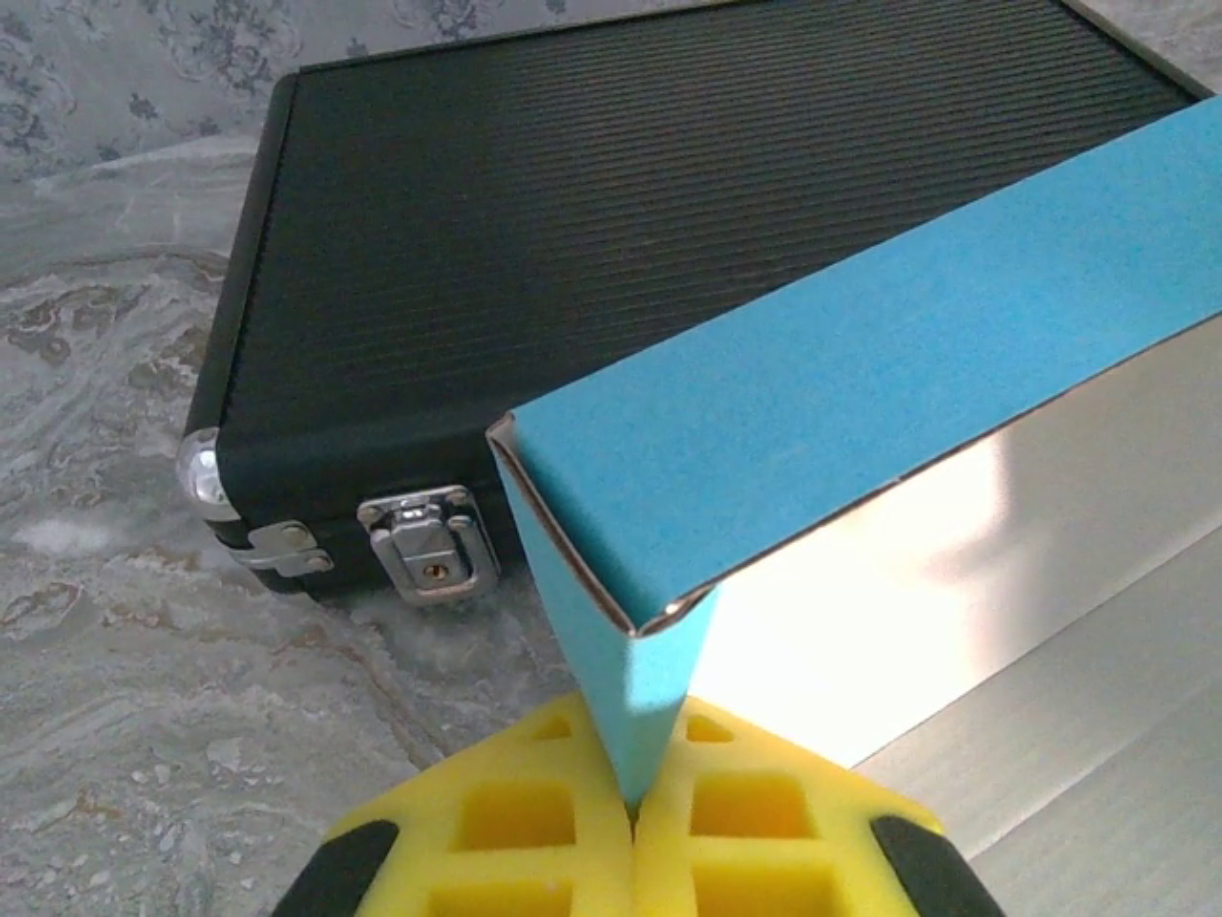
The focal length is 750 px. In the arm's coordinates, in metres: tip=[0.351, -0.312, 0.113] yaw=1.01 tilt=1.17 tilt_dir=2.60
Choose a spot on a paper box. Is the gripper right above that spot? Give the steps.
Paper box: at (860, 383)
Spot straight below the gripper: (630, 741)
Error right in the picture ≈ 0.023 m
Error up in the picture ≈ 0.017 m
Picture right, in the arm's axes = (cos(yaw), sin(yaw)) = (cos(1.01), sin(1.01)) = (0.532, 0.847)
Picture up, in the arm's axes = (-sin(yaw), cos(yaw)) = (-0.847, 0.532)
Move = error right × picture right + error up × picture up = 0.023 × (0.532, 0.847) + 0.017 × (-0.847, 0.532) = (-0.002, 0.029) m
Goal = tip + move = (0.351, -0.312) + (-0.002, 0.029) = (0.349, -0.283) m
Distance to move = √((-0.002)² + 0.029²) = 0.029 m
Lined up (within 0.02 m)? 0.029 ≥ 0.02, so no
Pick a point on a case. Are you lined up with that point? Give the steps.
Case: at (631, 211)
Spot straight below the gripper: (630, 741)
Error right in the picture ≈ -0.001 m
Error up in the picture ≈ 0.153 m
Picture right, in the arm's axes = (cos(yaw), sin(yaw)) = (cos(1.01), sin(1.01)) = (0.532, 0.847)
Picture up, in the arm's axes = (-sin(yaw), cos(yaw)) = (-0.847, 0.532)
Move = error right × picture right + error up × picture up = -0.001 × (0.532, 0.847) + 0.153 × (-0.847, 0.532) = (-0.130, 0.081) m
Goal = tip + move = (0.351, -0.312) + (-0.130, 0.081) = (0.221, -0.231) m
Distance to move = √((-0.130)² + 0.081²) = 0.153 m
Lined up (within 0.02 m)? 0.153 ≥ 0.02, so no
